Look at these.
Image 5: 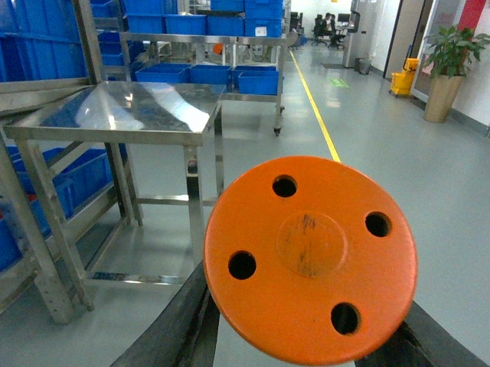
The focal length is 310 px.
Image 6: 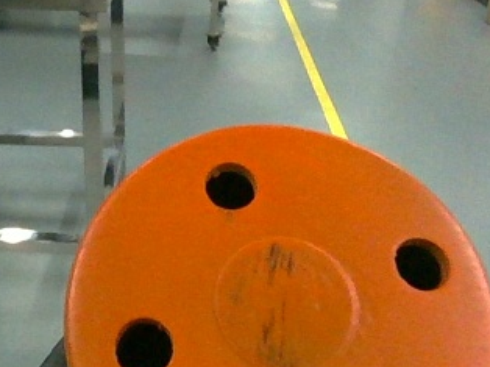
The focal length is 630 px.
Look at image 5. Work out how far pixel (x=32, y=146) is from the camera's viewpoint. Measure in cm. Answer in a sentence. Pixel (x=32, y=146) sits about 85.9 cm away.
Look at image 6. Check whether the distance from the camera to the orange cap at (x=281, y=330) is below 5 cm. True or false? False
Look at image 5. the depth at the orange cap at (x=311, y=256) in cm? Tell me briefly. Looks like 6.5 cm.
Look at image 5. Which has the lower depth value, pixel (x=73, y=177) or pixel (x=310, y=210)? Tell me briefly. Looks like pixel (x=310, y=210).
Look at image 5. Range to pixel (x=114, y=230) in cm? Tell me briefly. 154.2 cm from the camera.
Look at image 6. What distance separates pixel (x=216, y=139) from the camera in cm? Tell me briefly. Depth: 6.9 cm.
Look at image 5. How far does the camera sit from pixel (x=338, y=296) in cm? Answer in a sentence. Its depth is about 6.4 cm.
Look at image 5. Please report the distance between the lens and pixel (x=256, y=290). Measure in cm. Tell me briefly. Roughly 6.5 cm.
